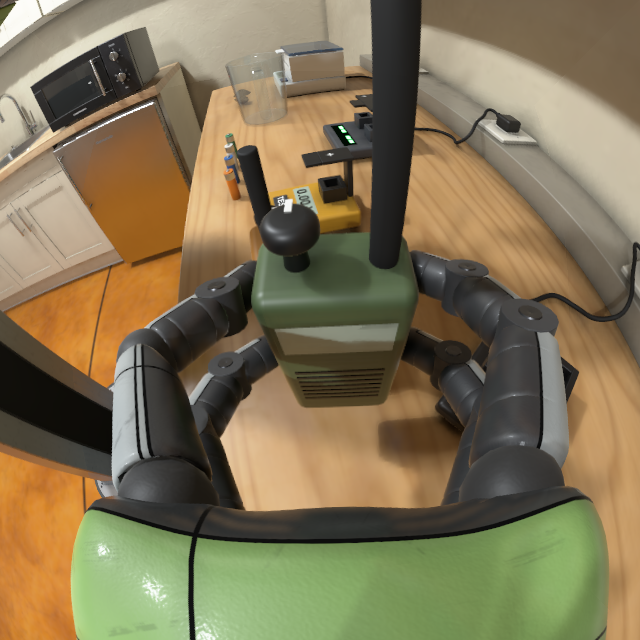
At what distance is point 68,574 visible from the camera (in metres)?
0.74

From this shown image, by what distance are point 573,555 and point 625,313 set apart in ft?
1.21

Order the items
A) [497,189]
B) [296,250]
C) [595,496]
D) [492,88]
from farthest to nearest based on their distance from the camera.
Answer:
1. [492,88]
2. [497,189]
3. [595,496]
4. [296,250]

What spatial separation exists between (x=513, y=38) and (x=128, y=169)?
4.800 ft

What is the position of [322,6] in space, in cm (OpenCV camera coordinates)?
(1.3, -168.3, 111.0)

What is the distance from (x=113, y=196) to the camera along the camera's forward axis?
3.996ft

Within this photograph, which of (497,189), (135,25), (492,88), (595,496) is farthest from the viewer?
(135,25)

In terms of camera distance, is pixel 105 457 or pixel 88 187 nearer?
pixel 105 457

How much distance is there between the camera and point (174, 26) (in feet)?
3.36

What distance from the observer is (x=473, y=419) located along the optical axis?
9.4 cm

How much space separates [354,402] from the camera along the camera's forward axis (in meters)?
0.18

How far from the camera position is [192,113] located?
4.741 feet

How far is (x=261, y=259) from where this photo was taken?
108 millimetres

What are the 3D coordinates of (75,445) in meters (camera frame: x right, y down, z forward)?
(-0.623, 0.320, 0.596)

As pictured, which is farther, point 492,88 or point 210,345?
point 492,88

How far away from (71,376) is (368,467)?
32.46 inches

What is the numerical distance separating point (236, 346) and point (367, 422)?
142 mm

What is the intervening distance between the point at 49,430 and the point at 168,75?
1479 millimetres

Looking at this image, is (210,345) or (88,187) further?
(88,187)

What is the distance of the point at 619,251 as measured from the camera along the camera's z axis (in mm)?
270

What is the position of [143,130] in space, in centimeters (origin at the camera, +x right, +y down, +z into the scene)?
(-73.5, -79.0, 101.6)

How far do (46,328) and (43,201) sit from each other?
0.80m

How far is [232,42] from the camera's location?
120.3cm
